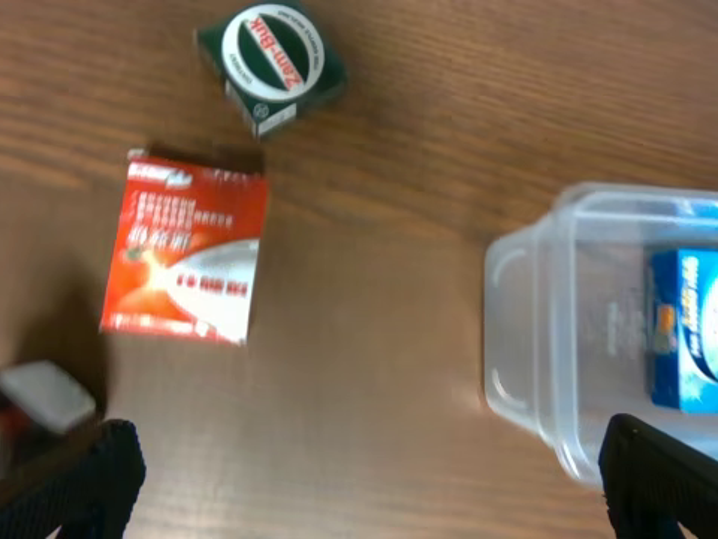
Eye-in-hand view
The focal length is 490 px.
The container at 567,264 right of the gripper? Return a boolean.
=> True
The dark green Zam-Buk box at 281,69 right of the gripper? Return a boolean.
=> False
On the wrist camera, does the arm need to shift up or down to be pointed dead at the dark green Zam-Buk box?
=> Up
The dark green Zam-Buk box is how far from the camera, in centimetres?
=> About 26.4 centimeters
